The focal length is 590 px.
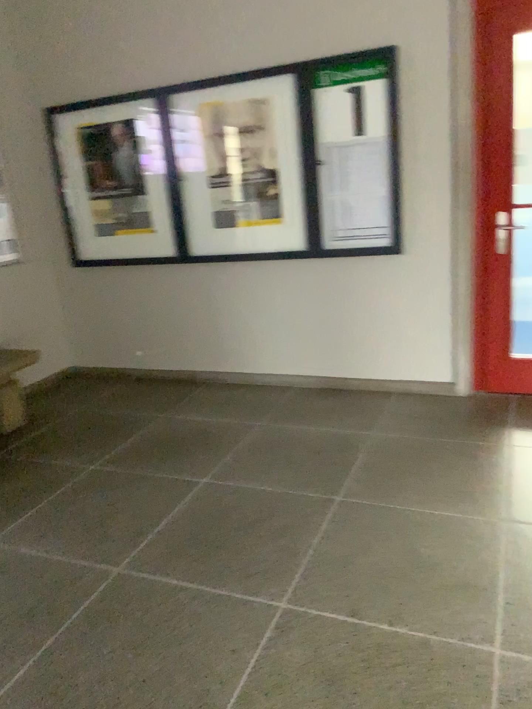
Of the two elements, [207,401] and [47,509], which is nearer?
[47,509]

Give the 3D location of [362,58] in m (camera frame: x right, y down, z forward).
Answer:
(0.55, -1.62, 3.31)

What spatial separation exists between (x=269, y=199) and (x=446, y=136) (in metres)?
1.13

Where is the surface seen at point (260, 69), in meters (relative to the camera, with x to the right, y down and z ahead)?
(-0.03, -1.67, 3.55)

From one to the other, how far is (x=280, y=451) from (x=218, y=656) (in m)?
1.38

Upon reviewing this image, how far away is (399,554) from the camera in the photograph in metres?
2.18

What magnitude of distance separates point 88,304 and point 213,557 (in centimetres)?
278

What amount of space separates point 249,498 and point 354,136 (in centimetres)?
215

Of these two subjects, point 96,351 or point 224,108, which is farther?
point 96,351

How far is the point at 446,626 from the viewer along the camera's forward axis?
1.83 metres

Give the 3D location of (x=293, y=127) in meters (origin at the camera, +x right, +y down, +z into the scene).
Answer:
(0.17, -1.32, 3.54)

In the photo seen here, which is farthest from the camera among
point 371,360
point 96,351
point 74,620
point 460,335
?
point 96,351

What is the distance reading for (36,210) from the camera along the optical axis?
170 inches

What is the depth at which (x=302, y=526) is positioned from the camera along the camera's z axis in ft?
7.93

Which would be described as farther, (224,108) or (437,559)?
(224,108)

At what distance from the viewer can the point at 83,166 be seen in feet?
13.8

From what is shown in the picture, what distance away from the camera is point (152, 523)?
253 centimetres

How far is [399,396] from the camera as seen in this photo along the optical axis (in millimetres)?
3686

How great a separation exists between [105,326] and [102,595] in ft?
8.88

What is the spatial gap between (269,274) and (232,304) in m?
0.35

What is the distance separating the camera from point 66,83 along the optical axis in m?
4.03

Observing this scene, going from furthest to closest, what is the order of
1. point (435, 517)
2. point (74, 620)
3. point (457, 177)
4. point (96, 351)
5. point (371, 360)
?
point (96, 351), point (371, 360), point (457, 177), point (435, 517), point (74, 620)

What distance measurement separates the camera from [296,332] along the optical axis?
395cm
